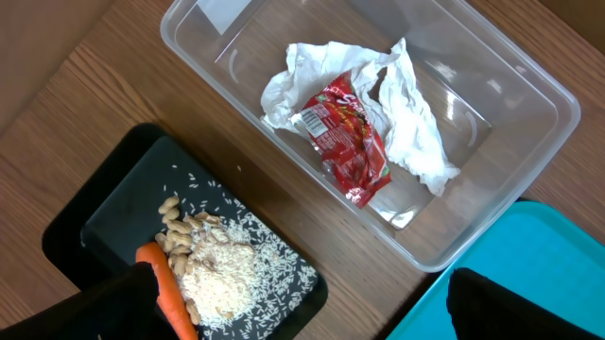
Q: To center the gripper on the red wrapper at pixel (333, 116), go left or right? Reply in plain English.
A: With respect to the fingers, the red wrapper at pixel (333, 116) is located on the right.
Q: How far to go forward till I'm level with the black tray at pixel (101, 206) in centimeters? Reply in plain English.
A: Along the tool axis, the black tray at pixel (101, 206) sits beyond the tool tip by 23.1 cm.
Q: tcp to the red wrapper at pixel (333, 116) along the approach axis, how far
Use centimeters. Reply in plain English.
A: Along where the gripper points, the separation between its tips and the red wrapper at pixel (333, 116) is 21.9 cm.
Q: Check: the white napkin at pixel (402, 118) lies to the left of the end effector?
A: no
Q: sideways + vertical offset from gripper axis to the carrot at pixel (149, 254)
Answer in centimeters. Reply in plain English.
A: To center the carrot at pixel (149, 254) on the tool axis, the gripper moves 16.7 cm to the left and 15.5 cm down.
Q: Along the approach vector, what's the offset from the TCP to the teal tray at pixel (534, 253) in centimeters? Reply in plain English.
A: The forward distance from the fingertips along the gripper's axis to the teal tray at pixel (534, 253) is 18.9 cm.
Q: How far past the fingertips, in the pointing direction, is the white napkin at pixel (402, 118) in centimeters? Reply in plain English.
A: Moving straight along its axis, the tool tip reaches the level of the white napkin at pixel (402, 118) after 23.7 cm.
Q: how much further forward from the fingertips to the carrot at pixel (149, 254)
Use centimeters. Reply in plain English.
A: Along the gripper's pointing direction, the carrot at pixel (149, 254) lies ahead of the fingertips by 18.6 cm.
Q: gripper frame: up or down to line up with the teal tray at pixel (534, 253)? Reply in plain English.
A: To aim directly at the teal tray at pixel (534, 253), the end effector must shift, in its own frame, down.
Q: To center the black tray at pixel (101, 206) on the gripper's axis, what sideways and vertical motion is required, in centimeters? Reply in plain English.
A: In the end effector's frame, pointing the fingers straight at the black tray at pixel (101, 206) calls for a shift of 23.7 cm to the left and 12.3 cm down.
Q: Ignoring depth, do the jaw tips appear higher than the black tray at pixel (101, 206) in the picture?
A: No.
